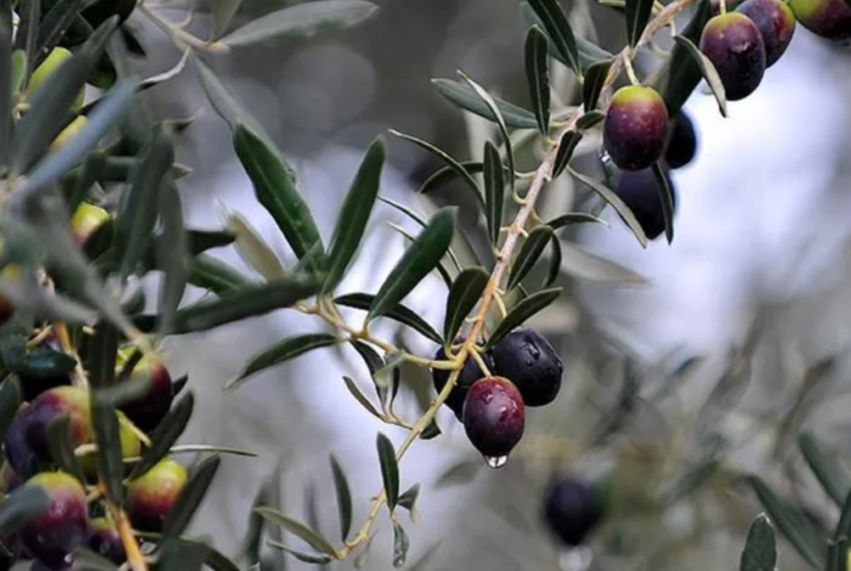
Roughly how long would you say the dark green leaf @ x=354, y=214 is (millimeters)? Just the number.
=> 38
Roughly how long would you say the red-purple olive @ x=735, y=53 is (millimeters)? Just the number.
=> 22
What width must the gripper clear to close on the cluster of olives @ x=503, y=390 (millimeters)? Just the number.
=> 32
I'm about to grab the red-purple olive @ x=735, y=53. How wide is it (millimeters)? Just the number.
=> 15
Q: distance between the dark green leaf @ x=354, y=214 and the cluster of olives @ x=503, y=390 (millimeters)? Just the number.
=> 61
